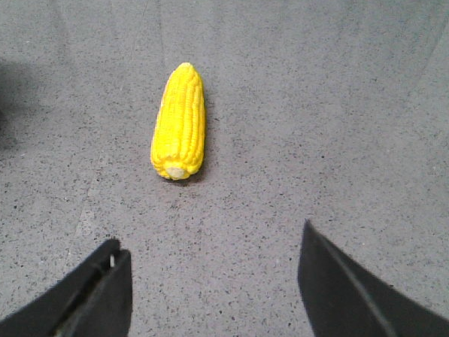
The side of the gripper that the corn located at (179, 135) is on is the left.
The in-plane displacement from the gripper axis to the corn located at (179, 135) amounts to 3.0 centimetres to the left and 3.0 centimetres down.
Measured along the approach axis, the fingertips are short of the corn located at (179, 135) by 24.0 centimetres.
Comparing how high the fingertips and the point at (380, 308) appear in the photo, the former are higher.
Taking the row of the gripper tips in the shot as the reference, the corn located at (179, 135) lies above it.
